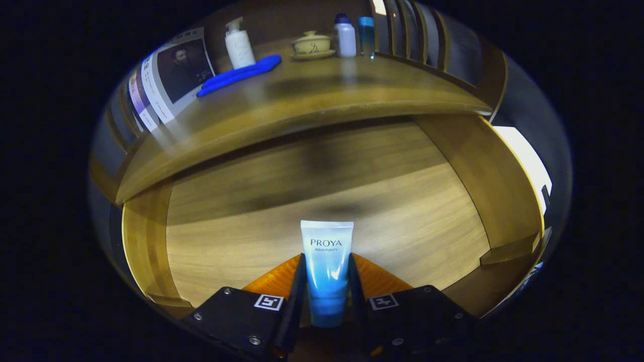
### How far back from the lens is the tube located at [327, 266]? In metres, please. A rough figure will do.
It's about 0.12 metres away.

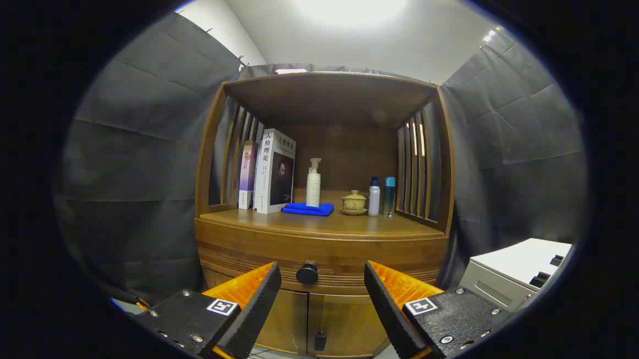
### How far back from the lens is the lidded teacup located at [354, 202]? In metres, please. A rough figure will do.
It's about 0.53 metres away.

